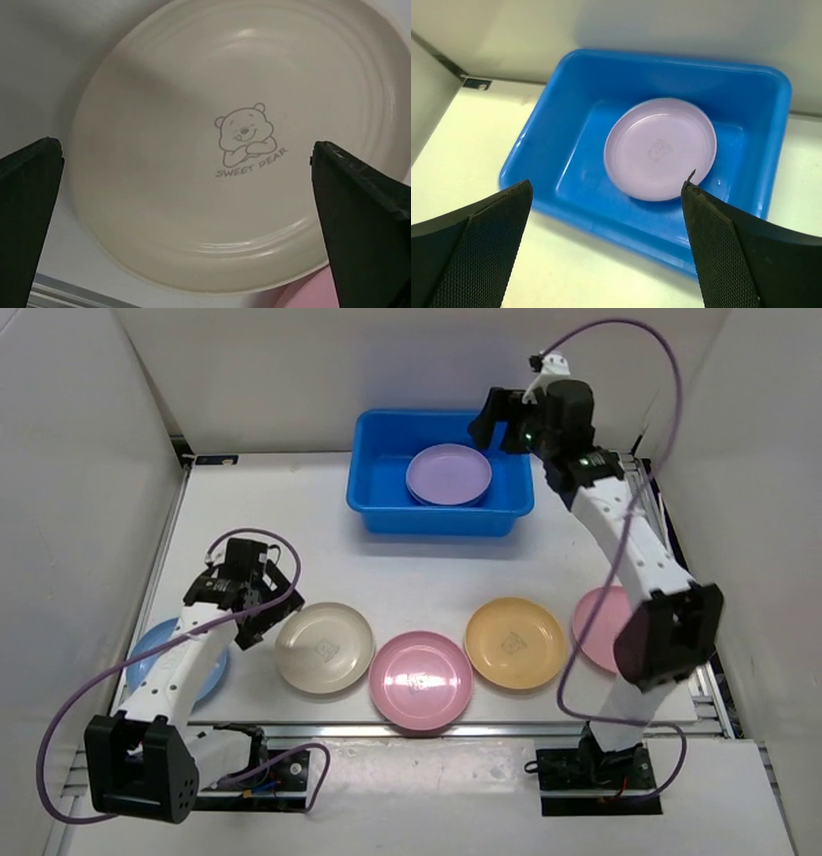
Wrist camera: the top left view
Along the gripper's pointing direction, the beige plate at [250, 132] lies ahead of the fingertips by 7.0 centimetres.
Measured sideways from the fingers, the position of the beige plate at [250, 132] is 3.3 centimetres to the right.
